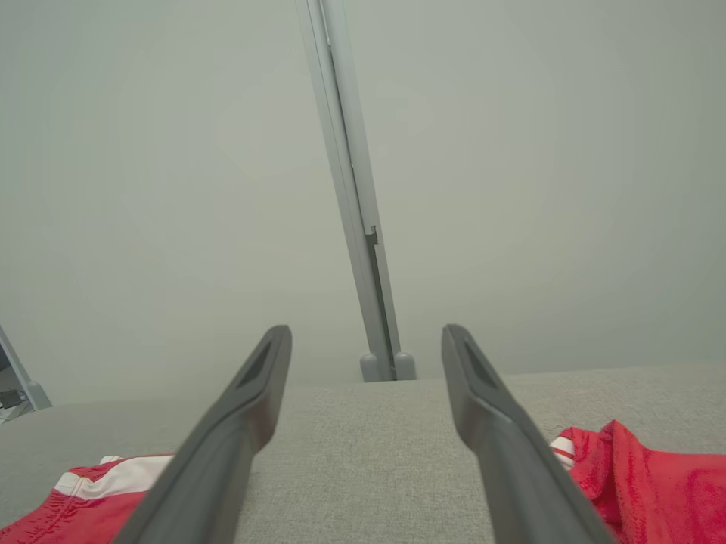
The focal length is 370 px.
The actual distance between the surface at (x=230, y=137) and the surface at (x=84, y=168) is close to 0.338 m.
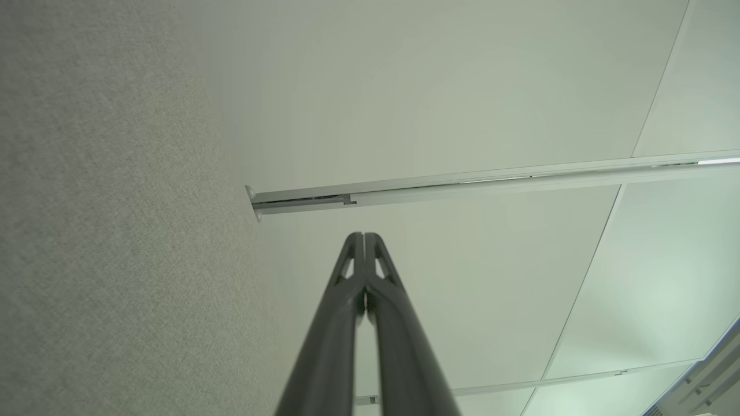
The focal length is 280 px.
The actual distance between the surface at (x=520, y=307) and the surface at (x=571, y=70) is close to 0.771 m.
